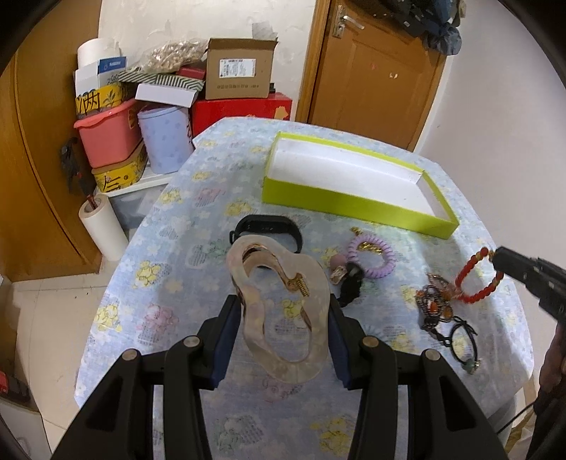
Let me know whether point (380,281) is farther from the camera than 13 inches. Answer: no
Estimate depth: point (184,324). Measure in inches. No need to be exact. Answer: 6
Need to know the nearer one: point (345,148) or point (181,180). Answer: point (181,180)
